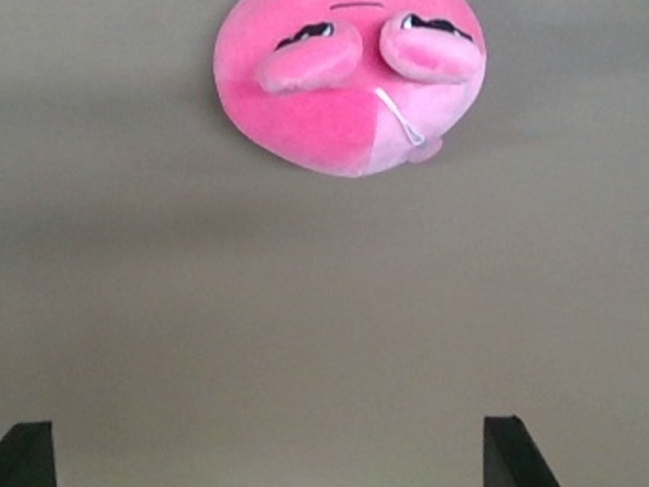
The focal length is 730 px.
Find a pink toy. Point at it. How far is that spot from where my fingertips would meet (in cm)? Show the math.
Where the fingertips would meet: pixel (269, 433), depth ~ 16.4 cm
Pink toy: pixel (348, 59), depth ~ 39.8 cm
Forward = object depth - fingertip depth = 39.8 - 16.4 = 23.4 cm
Right of the fingertips ~ 2.7 cm
Down from the fingertips ~ -11.8 cm
Straight-line distance = sqrt(forward**2 + right**2 + down**2) = sqrt(23.4**2 + 2.7**2 + (-11.8)**2) = 26.3 cm
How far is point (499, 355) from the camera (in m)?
0.656
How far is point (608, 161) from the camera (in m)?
0.608
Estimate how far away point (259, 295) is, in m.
0.644
